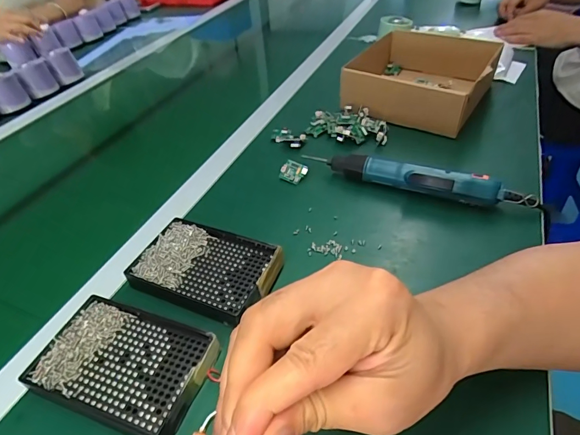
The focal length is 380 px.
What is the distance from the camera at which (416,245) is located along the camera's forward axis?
1.338ft

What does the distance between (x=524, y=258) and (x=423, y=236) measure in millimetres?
132

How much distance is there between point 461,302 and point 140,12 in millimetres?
1334

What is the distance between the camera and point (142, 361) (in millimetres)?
321

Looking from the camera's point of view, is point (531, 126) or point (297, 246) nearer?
point (297, 246)

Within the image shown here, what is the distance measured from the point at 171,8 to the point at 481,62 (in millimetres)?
1079

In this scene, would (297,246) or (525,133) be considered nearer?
(297,246)

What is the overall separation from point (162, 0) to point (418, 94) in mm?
1215

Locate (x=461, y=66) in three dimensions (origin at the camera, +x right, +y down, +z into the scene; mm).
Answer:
(313, -275, 694)

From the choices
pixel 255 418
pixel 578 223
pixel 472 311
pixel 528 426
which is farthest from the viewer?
pixel 578 223

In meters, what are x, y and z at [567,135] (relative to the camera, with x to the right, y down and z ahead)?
(0.737, -0.217, 1.010)

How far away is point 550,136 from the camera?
1009 millimetres

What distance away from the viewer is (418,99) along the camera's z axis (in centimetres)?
54.8

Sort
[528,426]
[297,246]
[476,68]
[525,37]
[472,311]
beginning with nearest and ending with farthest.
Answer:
[472,311]
[528,426]
[297,246]
[476,68]
[525,37]

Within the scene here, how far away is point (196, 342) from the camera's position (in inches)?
13.02

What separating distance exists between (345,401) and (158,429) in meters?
0.17

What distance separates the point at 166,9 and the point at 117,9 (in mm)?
208

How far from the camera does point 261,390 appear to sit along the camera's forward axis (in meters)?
0.16

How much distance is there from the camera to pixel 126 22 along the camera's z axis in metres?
1.17

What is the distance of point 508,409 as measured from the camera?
275 mm

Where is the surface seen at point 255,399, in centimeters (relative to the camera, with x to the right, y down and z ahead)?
(-1.4, 7.4, 15.5)

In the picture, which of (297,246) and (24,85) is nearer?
(297,246)

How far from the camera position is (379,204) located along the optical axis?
0.47 m
